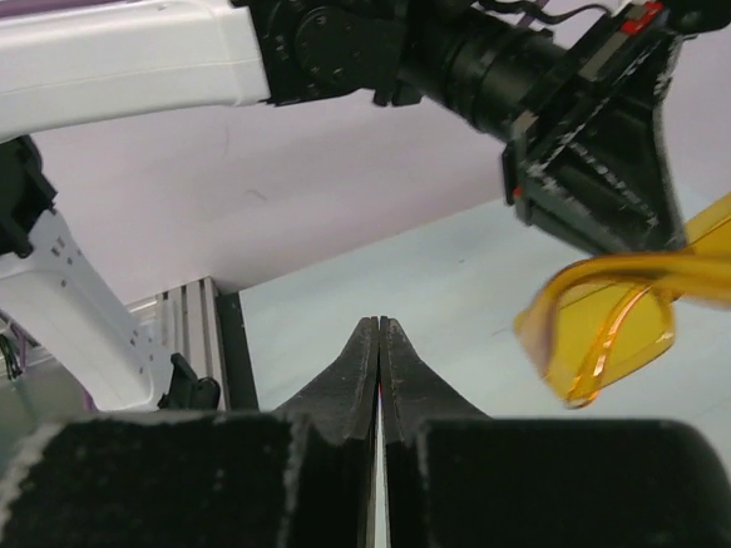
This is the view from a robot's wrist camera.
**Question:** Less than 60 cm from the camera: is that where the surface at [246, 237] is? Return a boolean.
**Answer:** false

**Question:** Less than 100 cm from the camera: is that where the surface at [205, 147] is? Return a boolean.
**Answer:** true

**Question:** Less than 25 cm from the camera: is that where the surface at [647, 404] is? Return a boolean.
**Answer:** false

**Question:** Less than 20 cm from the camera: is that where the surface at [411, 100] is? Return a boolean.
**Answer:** false

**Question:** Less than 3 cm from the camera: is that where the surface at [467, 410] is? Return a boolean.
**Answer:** false

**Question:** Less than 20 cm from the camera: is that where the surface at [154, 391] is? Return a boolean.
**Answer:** false

